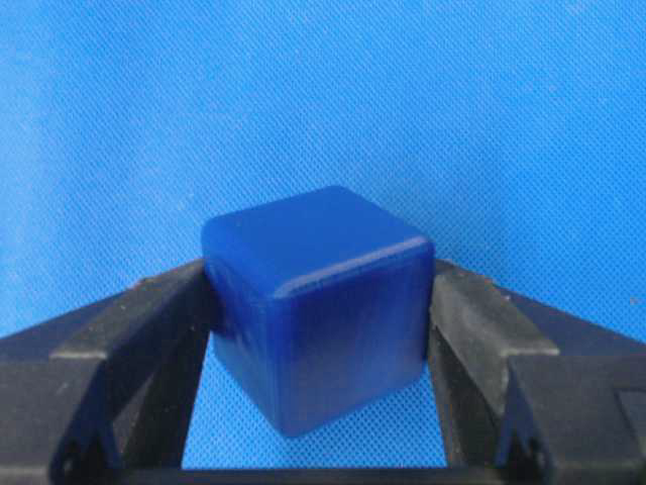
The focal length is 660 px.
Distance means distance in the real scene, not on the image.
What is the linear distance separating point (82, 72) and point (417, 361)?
0.142 meters

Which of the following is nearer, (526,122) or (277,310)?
(277,310)

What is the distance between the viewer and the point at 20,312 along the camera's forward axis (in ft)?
0.659

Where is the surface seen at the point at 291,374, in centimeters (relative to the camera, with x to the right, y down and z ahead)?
(-0.5, 2.5, 13.2)

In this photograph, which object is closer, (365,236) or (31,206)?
(365,236)

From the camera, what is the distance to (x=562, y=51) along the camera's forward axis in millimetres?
203

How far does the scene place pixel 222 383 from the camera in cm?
19.4

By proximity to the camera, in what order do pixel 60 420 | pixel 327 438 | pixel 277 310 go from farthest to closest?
pixel 327 438 → pixel 277 310 → pixel 60 420

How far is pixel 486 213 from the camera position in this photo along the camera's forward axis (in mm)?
198

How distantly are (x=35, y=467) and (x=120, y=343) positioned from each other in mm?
23

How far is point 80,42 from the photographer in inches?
8.32

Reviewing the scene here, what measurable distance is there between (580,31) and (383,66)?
6.2cm

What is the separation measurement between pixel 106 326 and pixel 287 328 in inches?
1.42

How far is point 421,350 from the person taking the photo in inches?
5.84

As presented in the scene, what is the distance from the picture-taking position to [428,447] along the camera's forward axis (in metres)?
0.189

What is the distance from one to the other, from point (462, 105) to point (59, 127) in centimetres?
12.7

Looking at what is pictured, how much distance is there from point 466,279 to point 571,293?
2.83 inches

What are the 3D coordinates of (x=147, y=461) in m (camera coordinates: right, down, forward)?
(-0.030, 0.037, 0.115)

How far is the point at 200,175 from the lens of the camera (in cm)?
20.4

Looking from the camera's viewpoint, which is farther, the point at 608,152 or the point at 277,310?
the point at 608,152

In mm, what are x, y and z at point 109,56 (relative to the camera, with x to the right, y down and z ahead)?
(-67, -63, 210)

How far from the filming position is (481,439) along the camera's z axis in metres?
0.118

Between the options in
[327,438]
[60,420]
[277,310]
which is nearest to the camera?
[60,420]
